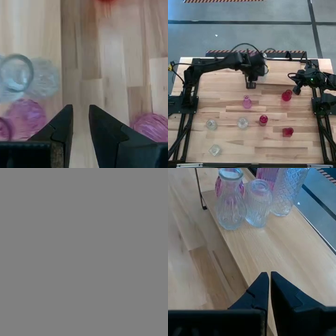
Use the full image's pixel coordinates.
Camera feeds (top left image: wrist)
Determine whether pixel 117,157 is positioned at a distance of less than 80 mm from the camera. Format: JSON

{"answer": true}

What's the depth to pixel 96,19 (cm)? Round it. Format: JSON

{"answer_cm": 30}

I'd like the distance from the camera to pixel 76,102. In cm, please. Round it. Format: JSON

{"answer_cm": 29}

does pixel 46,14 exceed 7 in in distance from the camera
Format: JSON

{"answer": true}

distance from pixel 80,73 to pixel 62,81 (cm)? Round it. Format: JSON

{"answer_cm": 5}

